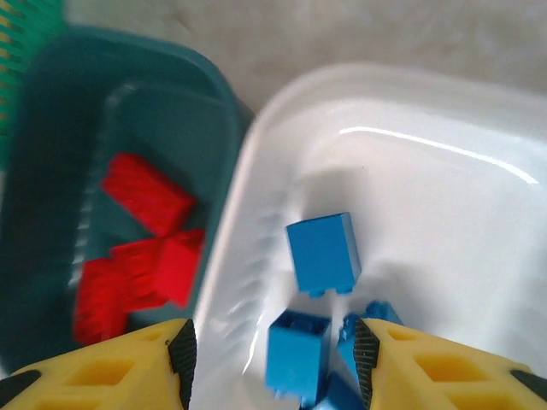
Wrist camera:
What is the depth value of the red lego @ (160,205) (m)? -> 0.233 m
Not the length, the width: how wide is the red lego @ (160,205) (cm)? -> 3.5 cm
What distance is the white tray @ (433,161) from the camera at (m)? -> 0.189 m
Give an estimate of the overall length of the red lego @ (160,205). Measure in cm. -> 7.0 cm
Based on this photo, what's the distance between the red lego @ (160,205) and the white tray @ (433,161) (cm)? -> 17.6 cm
